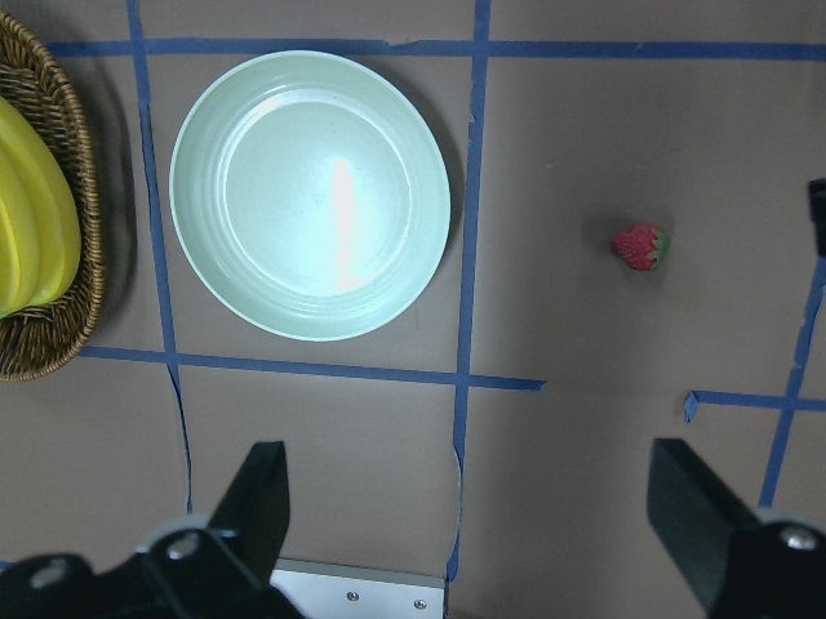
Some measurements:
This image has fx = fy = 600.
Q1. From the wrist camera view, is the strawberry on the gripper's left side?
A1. No.

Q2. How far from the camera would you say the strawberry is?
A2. 39.2 cm.

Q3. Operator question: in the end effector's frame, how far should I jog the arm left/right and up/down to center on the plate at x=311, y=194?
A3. 9.6 cm to the left, 6.2 cm up.

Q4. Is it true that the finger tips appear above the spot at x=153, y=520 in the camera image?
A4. Yes.

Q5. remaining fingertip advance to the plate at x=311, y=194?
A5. 28.3 cm.

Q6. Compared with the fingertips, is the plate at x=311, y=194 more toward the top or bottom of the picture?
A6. Top.

